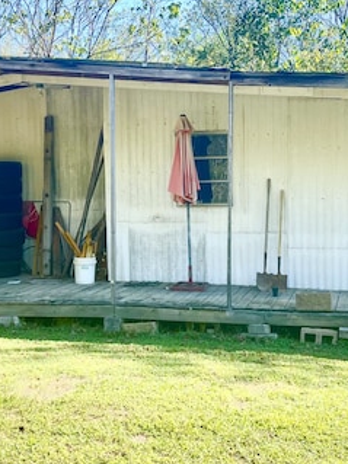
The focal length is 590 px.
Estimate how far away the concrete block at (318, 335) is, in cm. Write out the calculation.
Opposite edges: (299, 335), (338, 337)
True size: about 39.0 cm
Apparent size = sqrt((338 - 299)^2 + (337 - 335)^2) = 39 px
Distance = focal length * true size / apparent size = 590 * 39.0 / 39 = 590.0 cm
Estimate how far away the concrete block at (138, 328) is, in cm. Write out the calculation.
Opposite edges: (121, 328), (158, 327)
True size: about 38.3 cm
Apparent size = sqrt((158 - 121)^2 + (328 - 327)^2) = 37 px
Distance = focal length * true size / apparent size = 590 * 38.3 / 37 = 610.7 cm
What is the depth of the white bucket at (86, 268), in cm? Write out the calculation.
Opposite edges: (84, 256), (84, 285)
True size: about 35.6 cm
Apparent size = 285 - 256 = 29 px
Distance = focal length * true size / apparent size = 590 * 35.6 / 29 = 724.3 cm
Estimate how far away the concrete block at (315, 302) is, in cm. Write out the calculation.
Opposite edges: (295, 300), (332, 301)
True size: about 37.1 cm
Apparent size = sqrt((332 - 295)^2 + (301 - 300)^2) = 37 px
Distance = focal length * true size / apparent size = 590 * 37.1 / 37 = 591.6 cm
